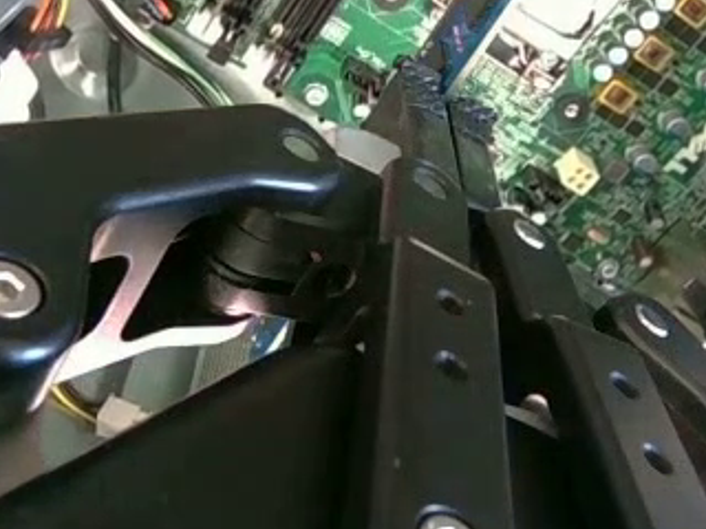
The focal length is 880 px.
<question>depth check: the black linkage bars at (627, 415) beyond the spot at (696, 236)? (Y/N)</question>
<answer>N</answer>
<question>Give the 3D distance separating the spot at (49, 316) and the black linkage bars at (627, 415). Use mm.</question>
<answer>approx. 56 millimetres</answer>
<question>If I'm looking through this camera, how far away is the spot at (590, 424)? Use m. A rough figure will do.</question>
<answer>approx. 0.09 metres</answer>
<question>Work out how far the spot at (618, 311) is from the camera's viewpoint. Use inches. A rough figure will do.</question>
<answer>approx. 5 inches</answer>
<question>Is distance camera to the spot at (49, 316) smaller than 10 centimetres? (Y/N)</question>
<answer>Y</answer>
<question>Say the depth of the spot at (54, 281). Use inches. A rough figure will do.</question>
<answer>approx. 3 inches</answer>
